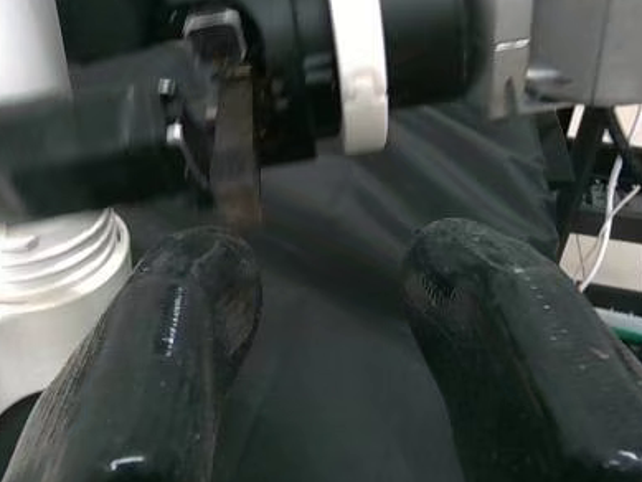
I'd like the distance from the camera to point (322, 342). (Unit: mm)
I'd estimate 211 mm.
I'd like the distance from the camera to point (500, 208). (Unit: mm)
I'd estimate 283 mm.
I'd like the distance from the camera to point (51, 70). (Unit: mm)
I'd estimate 150 mm.
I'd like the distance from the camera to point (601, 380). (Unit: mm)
I'd estimate 62 mm.
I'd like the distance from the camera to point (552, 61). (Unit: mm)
I'd estimate 151 mm.
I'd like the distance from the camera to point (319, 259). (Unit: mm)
I'd estimate 245 mm.
